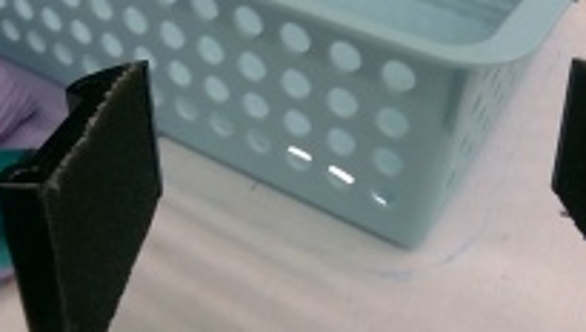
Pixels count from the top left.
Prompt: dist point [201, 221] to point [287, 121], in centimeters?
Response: Close to 4.6 centimeters.

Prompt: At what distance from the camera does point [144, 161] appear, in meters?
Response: Maybe 0.099 meters.

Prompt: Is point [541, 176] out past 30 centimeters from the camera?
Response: no

